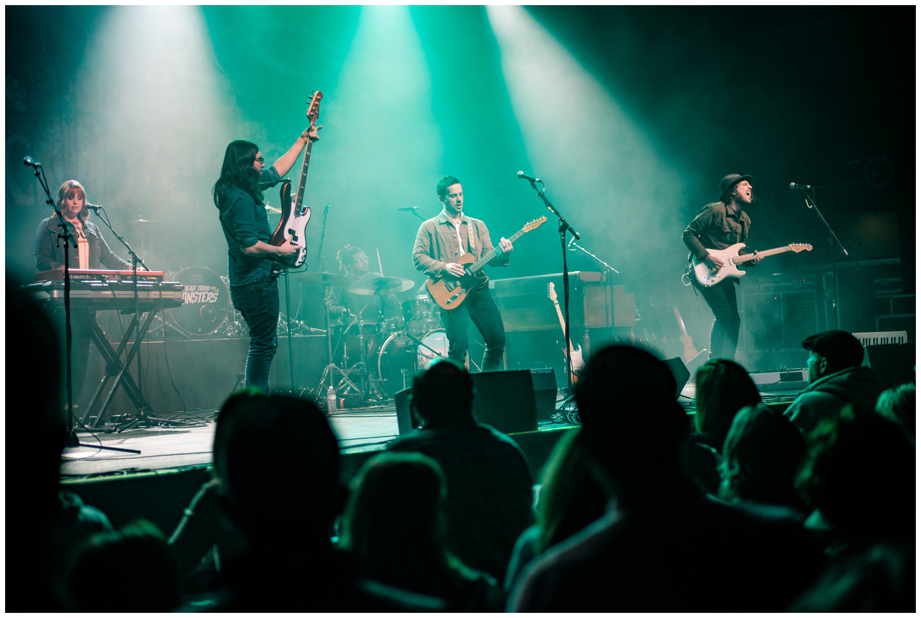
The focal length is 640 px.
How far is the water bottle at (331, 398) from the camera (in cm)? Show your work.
Opposite edges: (330, 386), (332, 413)
Physical size ≈ 32.0 cm
Apparent size = √((332 − 330)² + (413 − 386)²) = 27 px
Depth = focal length × physical size / apparent size = 640 × 32.0 / 27 = 758.5 cm
